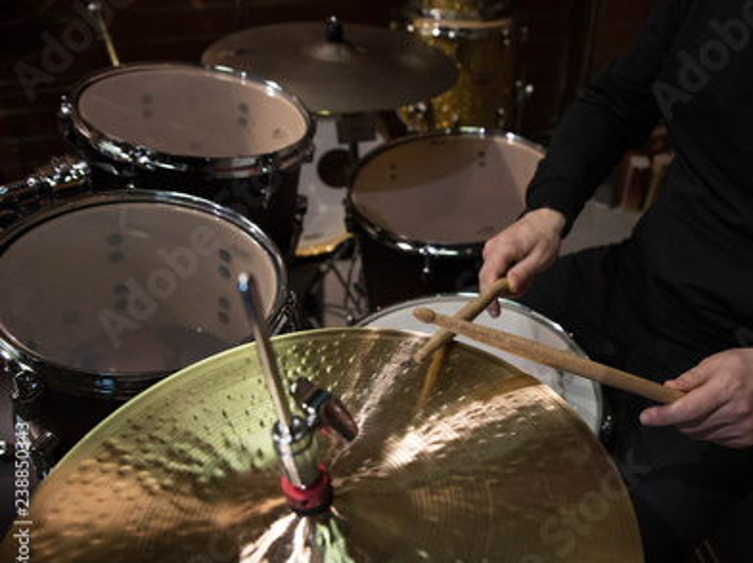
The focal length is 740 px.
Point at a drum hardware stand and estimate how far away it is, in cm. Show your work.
Pixel: (297, 427)
Endpoints: (248, 274), (324, 510)
Apparent size = √((324 − 248)² + (510 − 274)²) = 248 px
Real size ≈ 18.0 cm
Distance from the camera = focal length × real size / apparent size = 740 × 18.0 / 248 = 53.7 cm
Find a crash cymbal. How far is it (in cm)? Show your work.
Pixel: (340, 64)
Endpoints: (207, 48), (456, 77)
Apparent size = √((456 − 207)² + (77 − 48)²) = 251 px
Real size ≈ 44.8 cm
Distance from the camera = focal length × real size / apparent size = 740 × 44.8 / 251 = 132.1 cm
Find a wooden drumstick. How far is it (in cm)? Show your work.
Pixel: (552, 357)
Endpoints: (412, 313), (683, 395)
Apparent size = √((683 − 412)² + (395 − 313)²) = 283 px
Real size ≈ 24.3 cm
Distance from the camera = focal length × real size / apparent size = 740 × 24.3 / 283 = 63.5 cm
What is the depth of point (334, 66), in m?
1.304
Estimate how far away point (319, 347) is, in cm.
65.3
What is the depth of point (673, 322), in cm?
92.4
